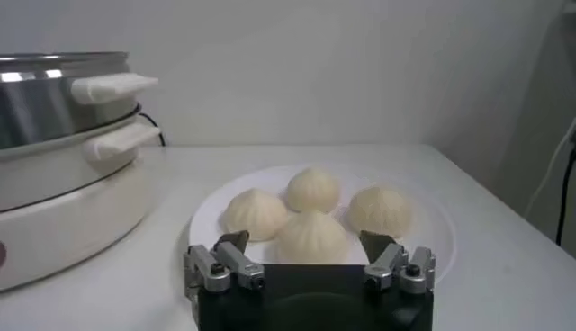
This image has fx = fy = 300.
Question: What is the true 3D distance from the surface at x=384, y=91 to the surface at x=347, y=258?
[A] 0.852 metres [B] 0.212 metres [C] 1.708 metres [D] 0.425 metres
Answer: D

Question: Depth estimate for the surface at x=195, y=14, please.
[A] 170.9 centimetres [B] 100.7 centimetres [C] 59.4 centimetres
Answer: C

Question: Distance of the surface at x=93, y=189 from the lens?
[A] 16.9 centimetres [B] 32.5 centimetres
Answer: B

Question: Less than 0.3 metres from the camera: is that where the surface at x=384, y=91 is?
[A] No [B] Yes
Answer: A

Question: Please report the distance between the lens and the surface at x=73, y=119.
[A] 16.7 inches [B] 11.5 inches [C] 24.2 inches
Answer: B

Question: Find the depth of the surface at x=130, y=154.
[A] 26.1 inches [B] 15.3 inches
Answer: B

